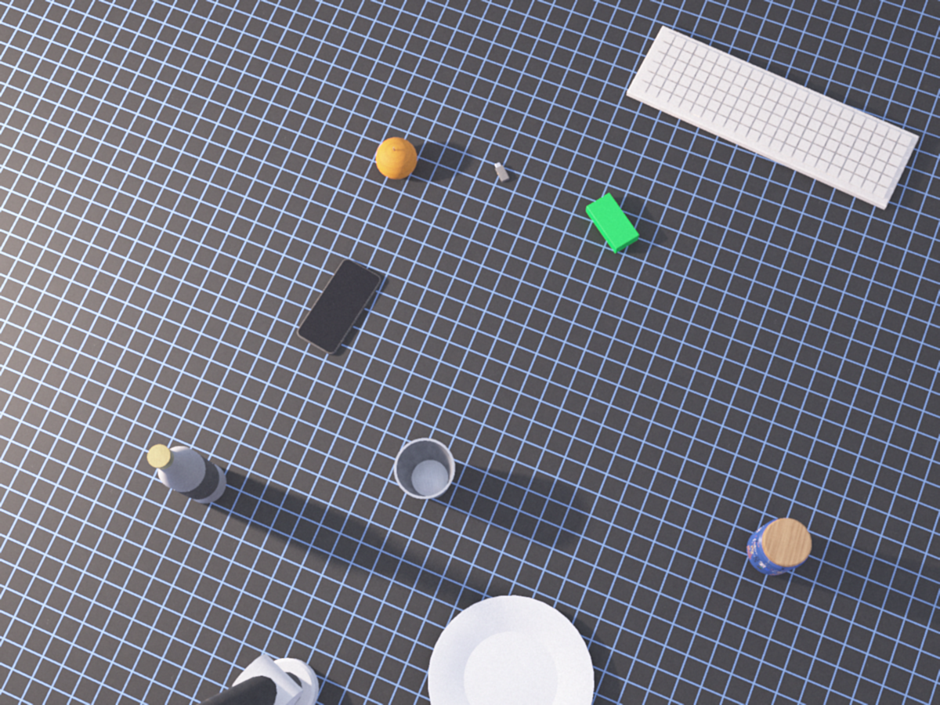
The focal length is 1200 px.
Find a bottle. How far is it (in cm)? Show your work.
Pixel: (188, 472)
Opposite edges: (175, 491), (196, 452)
Size in pixels = √((196 - 175)² + (491 - 452)²) = 44 px
True size ≈ 5.9 cm
Distance = focal length · true size / size in pixels = 1200 · 5.9 / 44 = 160.9 cm
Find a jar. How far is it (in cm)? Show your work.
Pixel: (779, 546)
Opposite edges: (764, 524), (794, 568)
Size in pixels = √((794 - 764)² + (568 - 524)²) = 53 px
True size ≈ 6.7 cm
Distance = focal length · true size / size in pixels = 1200 · 6.7 / 53 = 151.7 cm
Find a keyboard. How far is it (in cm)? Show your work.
Pixel: (774, 117)
Opposite edges: (644, 58), (901, 173)
Size in pixels = √((901 - 644)² + (173 - 58)²) = 282 px
True size ≈ 43.3 cm
Distance = focal length · true size / size in pixels = 1200 · 43.3 / 282 = 184.3 cm
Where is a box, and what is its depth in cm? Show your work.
Pixel: (612, 222)
Opposite edges: (596, 200), (628, 245)
Size in pixels = √((628 - 596)² + (245 - 200)²) = 55 px
True size ≈ 8.6 cm
Distance = focal length · true size / size in pixels = 1200 · 8.6 / 55 = 187.6 cm
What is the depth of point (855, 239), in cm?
182.4
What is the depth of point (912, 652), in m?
1.665
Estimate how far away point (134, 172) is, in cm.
192.1
